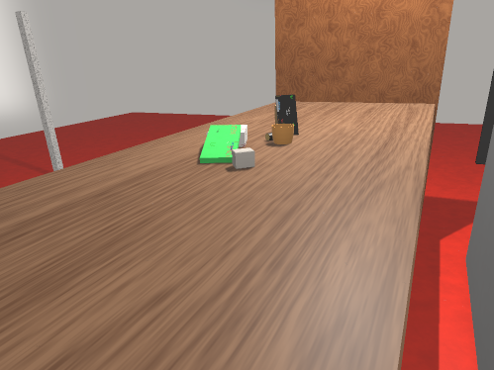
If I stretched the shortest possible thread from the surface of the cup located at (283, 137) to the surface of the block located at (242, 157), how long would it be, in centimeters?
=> 16
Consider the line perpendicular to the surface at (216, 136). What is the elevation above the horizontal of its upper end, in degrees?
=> 76
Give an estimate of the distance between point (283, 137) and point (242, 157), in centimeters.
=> 20
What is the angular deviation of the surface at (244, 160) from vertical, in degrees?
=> 0
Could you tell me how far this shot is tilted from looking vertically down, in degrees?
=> 71
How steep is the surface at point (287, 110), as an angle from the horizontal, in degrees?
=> 69
